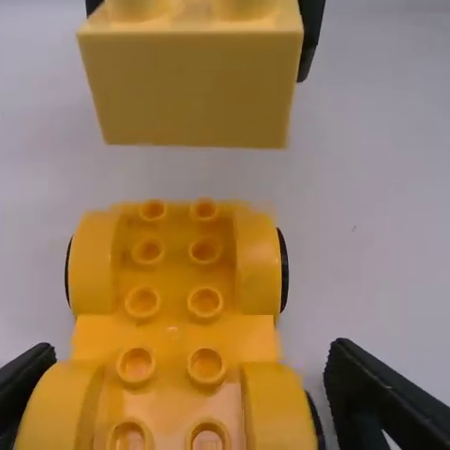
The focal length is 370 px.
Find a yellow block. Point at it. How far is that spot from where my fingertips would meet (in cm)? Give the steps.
Where the fingertips would meet: pixel (192, 361), depth: about 9.5 cm
Yellow block: pixel (186, 72), depth: about 6.0 cm
Ahead = object depth - fingertip depth = 6.0 - 9.5 = -3.5 cm
Right of the fingertips: about -0.1 cm
Down from the fingertips: about -6.0 cm
Distance = sqrt(ahead^2 + right^2 + down^2) = sqrt((-3.5)^2 + (-0.1)^2 + (-6.0)^2) = 6.9 cm
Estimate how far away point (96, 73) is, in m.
0.061
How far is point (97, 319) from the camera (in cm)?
9.0
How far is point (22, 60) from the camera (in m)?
0.244
